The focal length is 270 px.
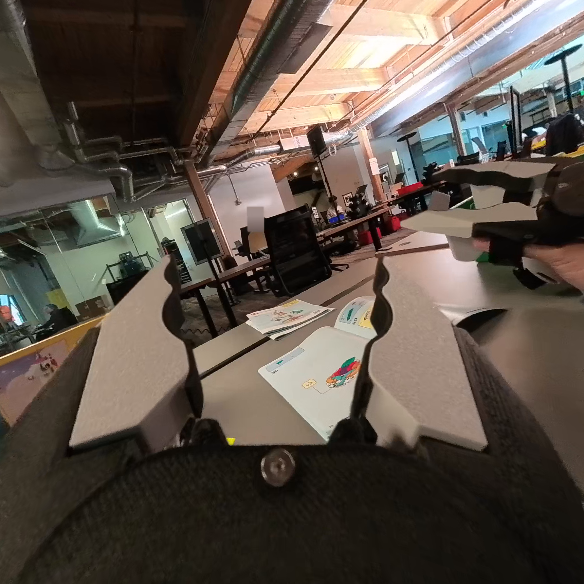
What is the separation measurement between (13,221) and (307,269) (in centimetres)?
574.8

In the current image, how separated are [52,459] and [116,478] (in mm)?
17

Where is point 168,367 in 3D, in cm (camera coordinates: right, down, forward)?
(-3.3, 2.0, 7.3)

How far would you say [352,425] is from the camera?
65mm

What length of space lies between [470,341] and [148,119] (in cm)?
545.2

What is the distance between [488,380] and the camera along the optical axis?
0.074 metres

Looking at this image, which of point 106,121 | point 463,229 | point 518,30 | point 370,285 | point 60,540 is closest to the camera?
point 60,540

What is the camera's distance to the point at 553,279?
26.9 centimetres

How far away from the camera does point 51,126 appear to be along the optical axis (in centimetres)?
289.0

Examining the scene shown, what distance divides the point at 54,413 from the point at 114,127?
17.520ft

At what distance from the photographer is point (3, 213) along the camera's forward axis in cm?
362.0

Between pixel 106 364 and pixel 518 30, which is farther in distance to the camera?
pixel 518 30

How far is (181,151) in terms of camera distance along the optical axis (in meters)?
4.769

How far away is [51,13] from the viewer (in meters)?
2.033

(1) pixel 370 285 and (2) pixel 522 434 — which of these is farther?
(1) pixel 370 285

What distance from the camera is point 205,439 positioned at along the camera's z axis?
0.191 feet

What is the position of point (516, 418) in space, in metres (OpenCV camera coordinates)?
(0.051, 0.029, 0.066)

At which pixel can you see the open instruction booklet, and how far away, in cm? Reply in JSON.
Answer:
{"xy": [308, 374], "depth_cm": 31.3}
